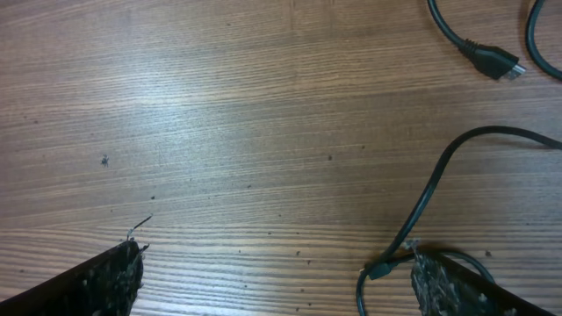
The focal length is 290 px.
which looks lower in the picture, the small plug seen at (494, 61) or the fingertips In the picture, the fingertips appear lower than the small plug seen at (494, 61).
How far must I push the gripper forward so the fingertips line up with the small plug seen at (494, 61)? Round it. 0.18m.
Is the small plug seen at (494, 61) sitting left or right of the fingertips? Pretty sure it's right.
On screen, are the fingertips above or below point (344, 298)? In the image, the fingertips are above point (344, 298).
